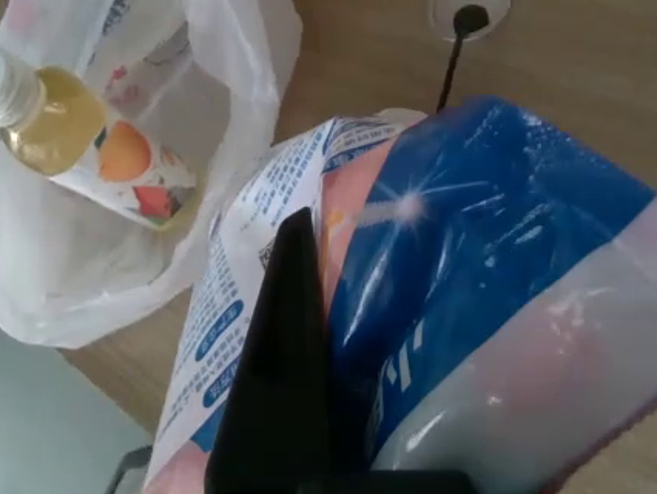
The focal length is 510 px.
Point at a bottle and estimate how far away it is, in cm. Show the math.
Pixel: (67, 135)
Opposite edges: (45, 175), (102, 102)
Size in the image = sqrt((102 - 45)**2 + (175 - 102)**2) = 93 px
Real size ~ 5.8 cm
Distance = focal length * real size / size in the image = 510 * 5.8 / 93 = 31.8 cm
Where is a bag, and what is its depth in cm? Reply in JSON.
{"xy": [184, 47], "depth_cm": 43.1}
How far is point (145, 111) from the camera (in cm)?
43.9
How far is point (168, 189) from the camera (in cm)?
38.6
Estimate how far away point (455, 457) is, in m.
0.065
